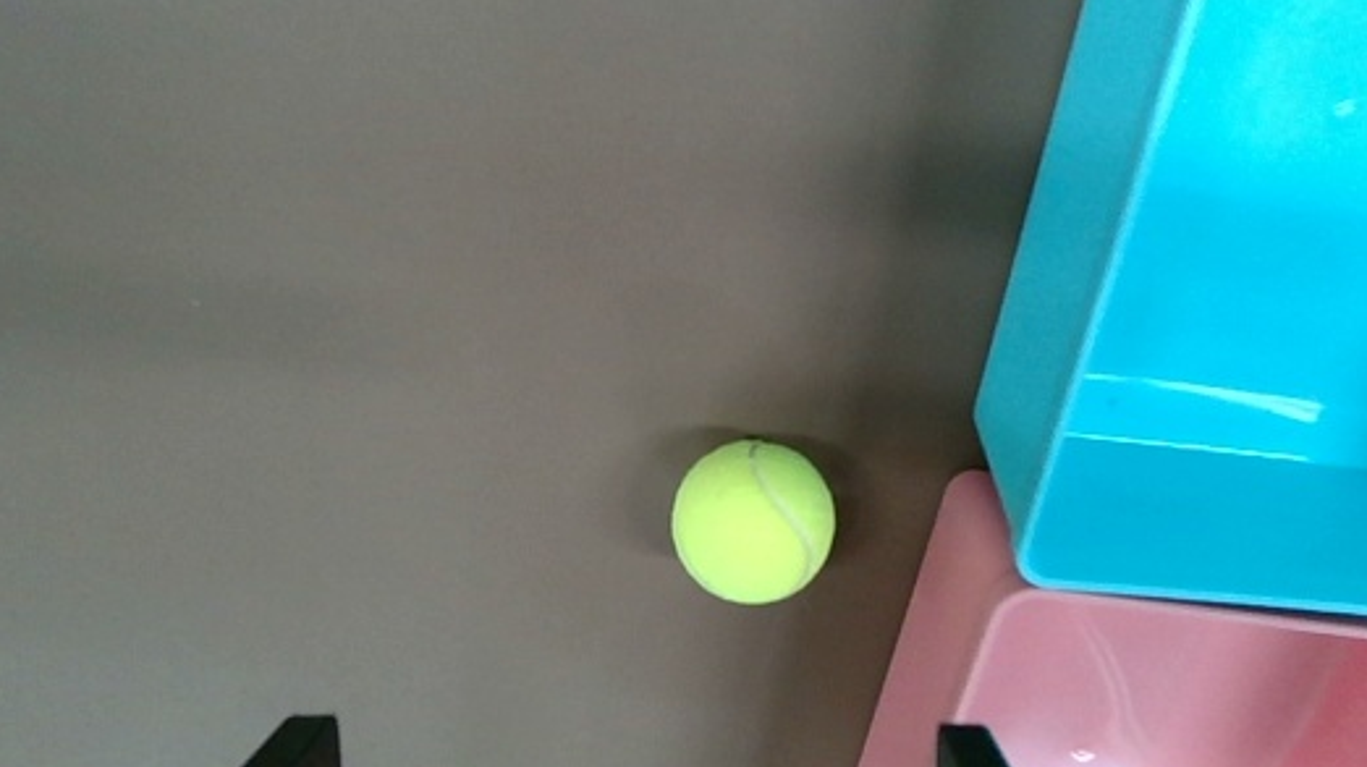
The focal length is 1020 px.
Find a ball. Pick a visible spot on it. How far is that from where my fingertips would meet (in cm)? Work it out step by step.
Where the fingertips would meet: pixel (646, 744), depth ≈ 16.4 cm
Ball: pixel (750, 509), depth ≈ 39.0 cm
Forward = object depth − fingertip depth = 39.0 − 16.4 = 22.6 cm
Right of the fingertips ≈ 2.5 cm
Down from the fingertips ≈ -0.9 cm
Distance = √(forward² + right² + down²) = √(22.6² + 2.5² + (-0.9)²) = 22.8 cm
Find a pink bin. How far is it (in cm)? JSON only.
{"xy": [1279, 757], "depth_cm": 52.0}
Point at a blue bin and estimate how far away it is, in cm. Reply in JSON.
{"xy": [1263, 391], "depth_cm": 43.2}
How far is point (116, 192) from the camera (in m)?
0.377
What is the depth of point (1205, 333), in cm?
42.0
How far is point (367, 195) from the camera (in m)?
0.381
